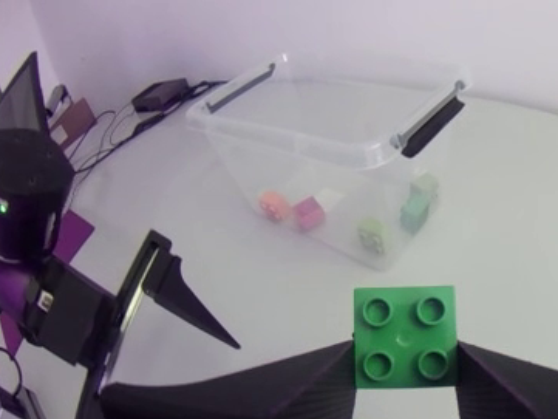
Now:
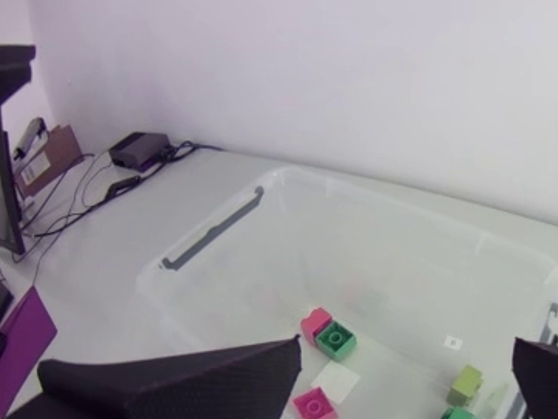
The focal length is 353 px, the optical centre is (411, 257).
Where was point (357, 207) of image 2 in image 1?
[339, 62]
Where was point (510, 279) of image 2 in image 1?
[438, 84]
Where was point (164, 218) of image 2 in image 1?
[190, 133]
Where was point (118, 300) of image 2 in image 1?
[152, 190]
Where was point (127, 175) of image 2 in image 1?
[151, 115]
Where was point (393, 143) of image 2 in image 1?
[377, 52]
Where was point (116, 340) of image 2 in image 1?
[150, 214]
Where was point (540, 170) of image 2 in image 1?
[494, 59]
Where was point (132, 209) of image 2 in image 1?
[159, 134]
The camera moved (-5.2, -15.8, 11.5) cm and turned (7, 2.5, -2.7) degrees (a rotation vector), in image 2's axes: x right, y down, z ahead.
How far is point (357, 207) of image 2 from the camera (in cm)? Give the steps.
Match in image 1: (339, 62)
Lens distortion: too large to triangulate
Estimated depth ~ 29.7 cm
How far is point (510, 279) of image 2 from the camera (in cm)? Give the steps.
Match in image 1: (438, 84)
Lens distortion: too large to triangulate
Estimated depth ~ 25.4 cm
